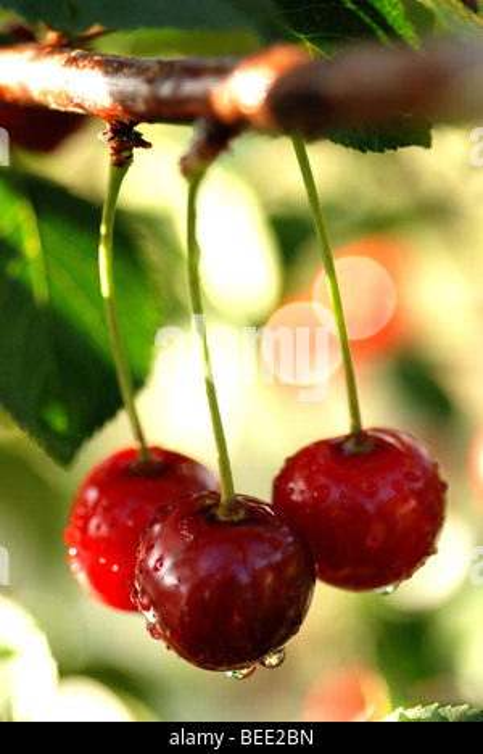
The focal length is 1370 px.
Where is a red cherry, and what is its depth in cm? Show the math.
Position in the image: (224, 582)
Opposite edges: (148, 529), (297, 632)
Span in pixels = sqrt((297 - 148)**2 + (632 - 529)**2) = 181 px
True span ~ 2.0 cm
Distance from the camera = focal length * true span / span in pixels = 1370 * 2.0 / 181 = 15.1 cm
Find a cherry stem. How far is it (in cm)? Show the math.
Position in the image: (203, 340)
Opposite edges: (190, 173), (229, 517)
Span in pixels = sqrt((229 - 190)**2 + (517 - 173)**2) = 346 px
True span ~ 4.0 cm
Distance from the camera = focal length * true span / span in pixels = 1370 * 4.0 / 346 = 15.8 cm
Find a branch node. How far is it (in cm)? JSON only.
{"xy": [123, 142], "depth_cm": 15.6}
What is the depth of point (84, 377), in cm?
20.2
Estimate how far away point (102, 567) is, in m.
0.179
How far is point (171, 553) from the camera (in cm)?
15.6
